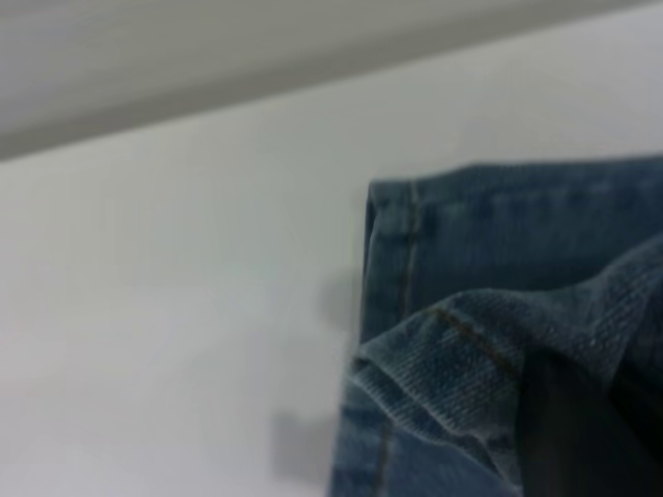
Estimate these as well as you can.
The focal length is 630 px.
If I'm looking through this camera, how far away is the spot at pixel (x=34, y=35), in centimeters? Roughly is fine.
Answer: 31 centimeters
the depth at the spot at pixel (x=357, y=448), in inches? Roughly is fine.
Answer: 10 inches
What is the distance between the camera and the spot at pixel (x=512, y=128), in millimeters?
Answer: 279 millimeters
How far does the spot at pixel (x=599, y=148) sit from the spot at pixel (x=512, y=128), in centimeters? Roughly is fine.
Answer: 4 centimeters
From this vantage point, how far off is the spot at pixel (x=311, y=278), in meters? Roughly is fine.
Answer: 0.27 meters
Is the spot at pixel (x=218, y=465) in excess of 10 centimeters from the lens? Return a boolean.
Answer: true
